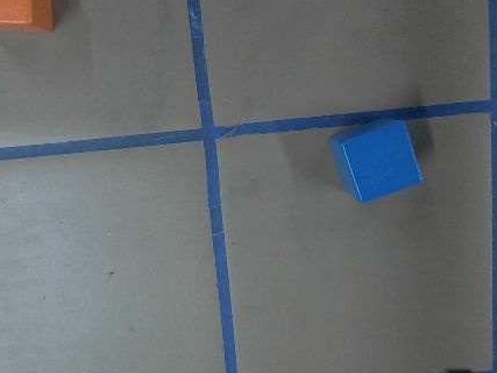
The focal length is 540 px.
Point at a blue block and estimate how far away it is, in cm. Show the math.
Pixel: (375, 155)
Edge pixels: (365, 125), (388, 194)
Apparent span = sqrt((388 - 365)^2 + (194 - 125)^2) = 73 px
Physical span: about 5.4 cm
Depth = focal length * physical span / apparent span = 540 * 5.4 / 73 = 39.9 cm
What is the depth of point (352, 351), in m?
0.475
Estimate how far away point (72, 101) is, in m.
0.434
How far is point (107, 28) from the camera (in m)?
0.425
